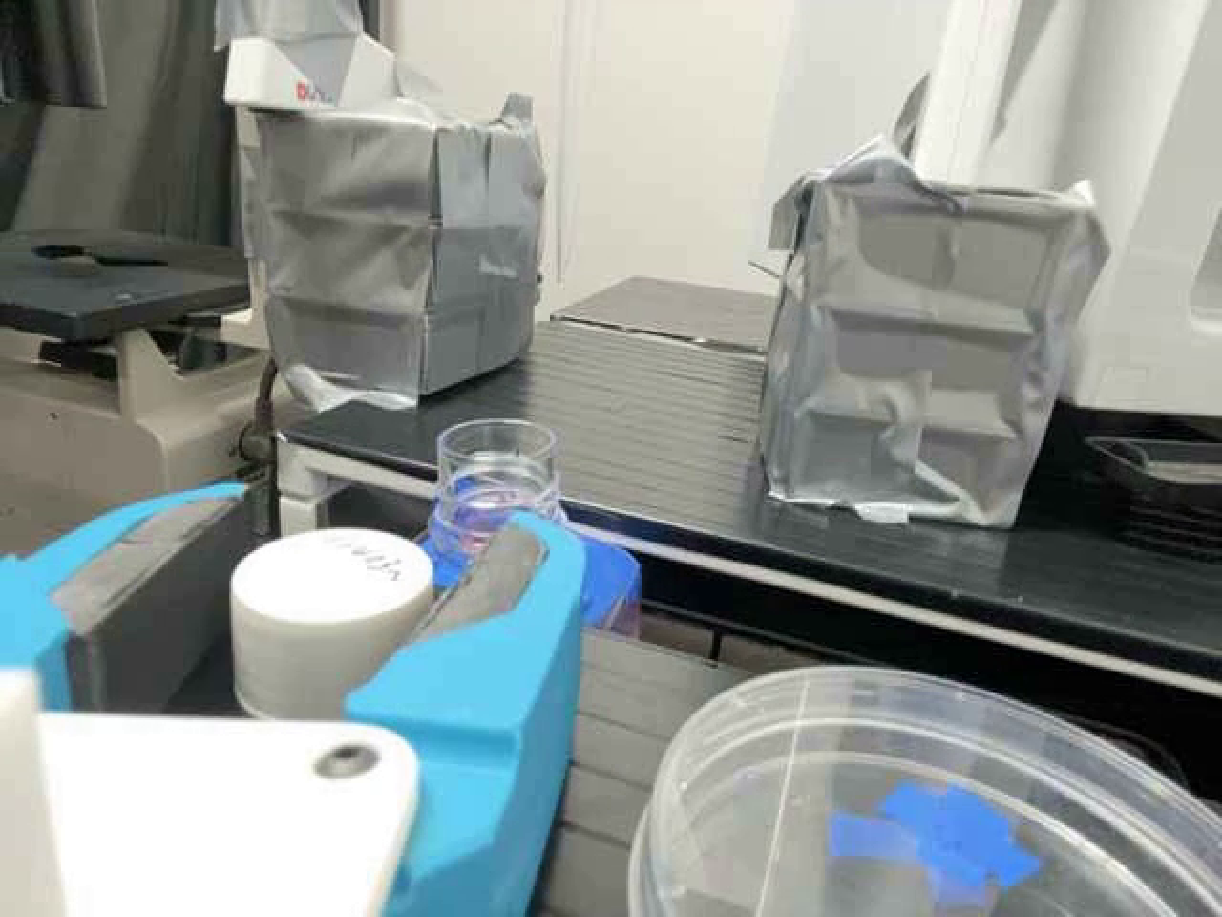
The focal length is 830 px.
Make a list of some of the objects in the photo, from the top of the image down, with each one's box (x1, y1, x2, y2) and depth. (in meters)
1. silver tape-covered box: [242, 96, 544, 409], 0.343 m
2. silver tape-covered box: [760, 141, 1107, 527], 0.279 m
3. clear plastic bottle: [428, 418, 563, 579], 0.225 m
4. black plastic tray: [1088, 436, 1222, 508], 0.292 m
5. blue plastic piece: [422, 535, 642, 629], 0.265 m

